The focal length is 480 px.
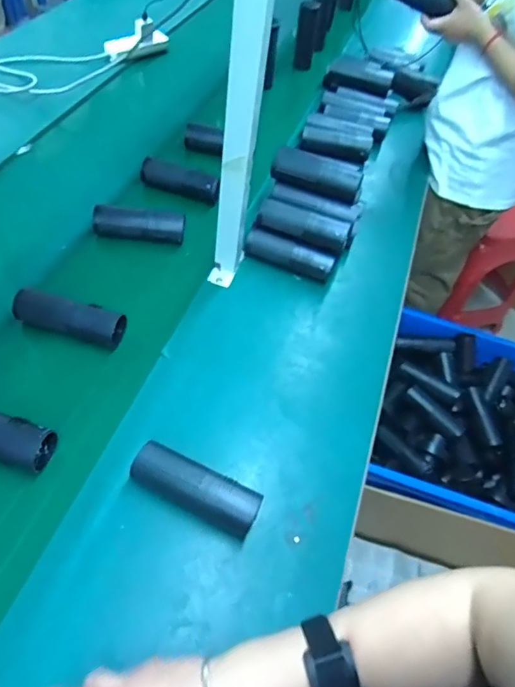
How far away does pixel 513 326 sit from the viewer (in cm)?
194.1

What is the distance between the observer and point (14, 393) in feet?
2.25

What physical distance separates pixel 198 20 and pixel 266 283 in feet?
3.18

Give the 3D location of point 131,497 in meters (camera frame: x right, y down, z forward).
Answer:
(-0.163, 0.199, 0.616)

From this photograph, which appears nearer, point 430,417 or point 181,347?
point 181,347

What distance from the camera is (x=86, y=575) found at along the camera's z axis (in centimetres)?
57.4

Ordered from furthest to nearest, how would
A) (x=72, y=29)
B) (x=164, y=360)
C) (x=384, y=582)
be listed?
1. (x=72, y=29)
2. (x=384, y=582)
3. (x=164, y=360)

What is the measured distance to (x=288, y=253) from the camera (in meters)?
0.86

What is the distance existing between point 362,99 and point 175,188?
60.2cm

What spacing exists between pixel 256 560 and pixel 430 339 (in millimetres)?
943

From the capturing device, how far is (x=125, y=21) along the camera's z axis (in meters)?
1.37

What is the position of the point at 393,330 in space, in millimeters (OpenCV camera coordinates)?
(230, -22, 814)

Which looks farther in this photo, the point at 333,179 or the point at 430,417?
the point at 430,417

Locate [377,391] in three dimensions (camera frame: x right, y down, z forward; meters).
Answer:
(0.190, 0.076, 0.757)

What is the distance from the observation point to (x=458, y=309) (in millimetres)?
1772

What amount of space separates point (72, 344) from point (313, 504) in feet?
1.41

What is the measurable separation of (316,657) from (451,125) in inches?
44.45

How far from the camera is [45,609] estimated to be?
0.55 meters

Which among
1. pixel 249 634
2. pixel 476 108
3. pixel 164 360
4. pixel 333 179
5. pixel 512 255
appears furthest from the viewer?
pixel 512 255

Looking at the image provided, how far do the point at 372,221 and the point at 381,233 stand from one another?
3.6 centimetres

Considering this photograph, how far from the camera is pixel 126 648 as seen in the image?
534 mm

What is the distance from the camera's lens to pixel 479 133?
1064 mm

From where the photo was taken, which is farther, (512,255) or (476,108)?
(512,255)
